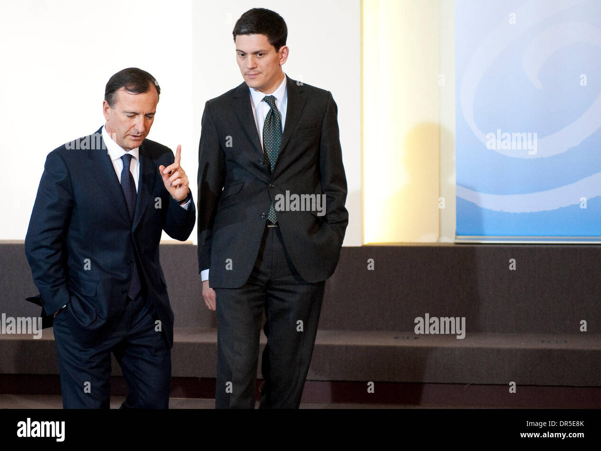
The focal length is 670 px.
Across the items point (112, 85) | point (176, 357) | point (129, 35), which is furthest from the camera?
point (129, 35)

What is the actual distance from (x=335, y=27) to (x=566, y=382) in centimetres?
261

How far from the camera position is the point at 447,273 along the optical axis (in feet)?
14.2

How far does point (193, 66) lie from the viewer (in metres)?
4.44

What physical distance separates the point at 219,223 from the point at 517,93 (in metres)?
2.90

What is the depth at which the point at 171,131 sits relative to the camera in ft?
16.0

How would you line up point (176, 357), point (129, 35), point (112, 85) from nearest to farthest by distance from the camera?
point (112, 85)
point (176, 357)
point (129, 35)

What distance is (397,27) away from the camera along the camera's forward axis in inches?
185

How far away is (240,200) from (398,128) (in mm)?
2448

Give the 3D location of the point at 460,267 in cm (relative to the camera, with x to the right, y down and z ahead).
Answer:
(104, 27, 433)

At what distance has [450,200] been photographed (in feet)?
15.4

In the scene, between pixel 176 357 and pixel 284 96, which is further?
pixel 176 357

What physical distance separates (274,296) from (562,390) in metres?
2.19

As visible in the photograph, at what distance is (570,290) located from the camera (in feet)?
14.0

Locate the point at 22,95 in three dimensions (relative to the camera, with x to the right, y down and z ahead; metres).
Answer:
(-2.09, -0.98, 5.02)

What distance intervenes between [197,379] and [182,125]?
1855 mm

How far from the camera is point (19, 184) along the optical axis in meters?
5.04

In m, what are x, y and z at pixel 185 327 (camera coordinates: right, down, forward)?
(-0.77, 0.69, 4.46)

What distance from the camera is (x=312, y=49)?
4379 mm

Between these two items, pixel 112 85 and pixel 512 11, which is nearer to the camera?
pixel 112 85

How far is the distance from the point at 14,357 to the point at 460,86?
137 inches

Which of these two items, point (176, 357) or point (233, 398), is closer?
point (233, 398)

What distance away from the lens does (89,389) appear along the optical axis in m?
2.31
